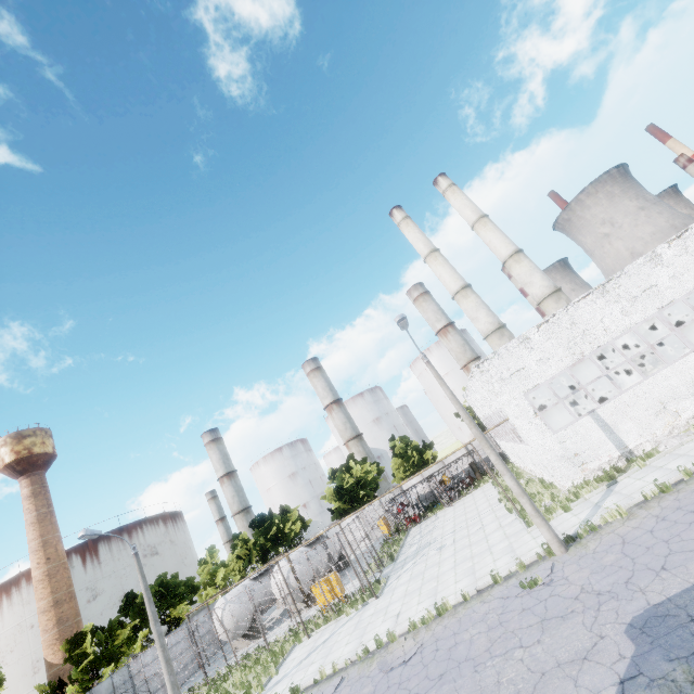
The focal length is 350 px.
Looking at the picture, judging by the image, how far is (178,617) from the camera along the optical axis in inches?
1319

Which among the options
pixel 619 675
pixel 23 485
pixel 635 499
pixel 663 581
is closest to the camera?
pixel 619 675

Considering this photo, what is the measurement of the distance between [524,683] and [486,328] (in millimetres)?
34442

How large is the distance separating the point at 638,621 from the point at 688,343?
15.8 metres

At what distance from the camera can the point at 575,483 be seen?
1752 centimetres

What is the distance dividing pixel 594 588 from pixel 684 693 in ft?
13.7

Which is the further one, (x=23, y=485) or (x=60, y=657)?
(x=23, y=485)

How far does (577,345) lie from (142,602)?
43180 millimetres

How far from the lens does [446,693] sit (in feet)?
30.4

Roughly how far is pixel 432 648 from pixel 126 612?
36076 millimetres

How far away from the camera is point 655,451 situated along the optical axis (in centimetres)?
1590

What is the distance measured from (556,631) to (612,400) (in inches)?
509

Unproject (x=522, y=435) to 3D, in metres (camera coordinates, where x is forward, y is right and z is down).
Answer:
(19.53, 9.86, 4.97)

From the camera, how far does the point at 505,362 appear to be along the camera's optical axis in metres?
19.8

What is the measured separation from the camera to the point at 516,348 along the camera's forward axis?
64.8ft

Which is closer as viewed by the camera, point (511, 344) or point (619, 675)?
point (619, 675)

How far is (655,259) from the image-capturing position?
18.8 metres

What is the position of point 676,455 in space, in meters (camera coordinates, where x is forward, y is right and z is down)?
(14.65, 13.89, 4.60)

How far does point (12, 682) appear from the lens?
254ft

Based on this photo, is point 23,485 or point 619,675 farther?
point 23,485

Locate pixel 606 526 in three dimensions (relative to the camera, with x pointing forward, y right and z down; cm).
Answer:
(1254, 938, 649)

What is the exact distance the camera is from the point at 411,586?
18594mm

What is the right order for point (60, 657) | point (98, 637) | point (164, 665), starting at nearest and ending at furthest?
point (164, 665)
point (98, 637)
point (60, 657)
